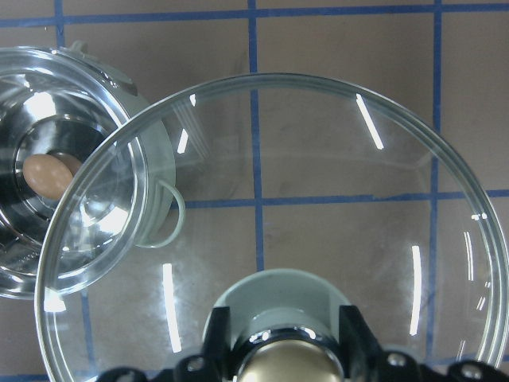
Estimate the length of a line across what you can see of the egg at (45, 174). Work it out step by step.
True size ≈ 4.4 cm
Edges: (35, 191), (56, 157)
Apparent size = √((56 − 35)² + (191 − 157)²) = 40 px
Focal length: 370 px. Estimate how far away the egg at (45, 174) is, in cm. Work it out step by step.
Distance from the camera = focal length × true size / apparent size = 370 × 4.4 / 40 = 40.7 cm
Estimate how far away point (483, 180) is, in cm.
49.0
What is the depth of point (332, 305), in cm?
15.1
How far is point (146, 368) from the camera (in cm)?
39.9
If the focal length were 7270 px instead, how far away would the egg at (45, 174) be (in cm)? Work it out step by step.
Distance from the camera = focal length × true size / apparent size = 7270 × 4.4 / 40 = 799.7 cm
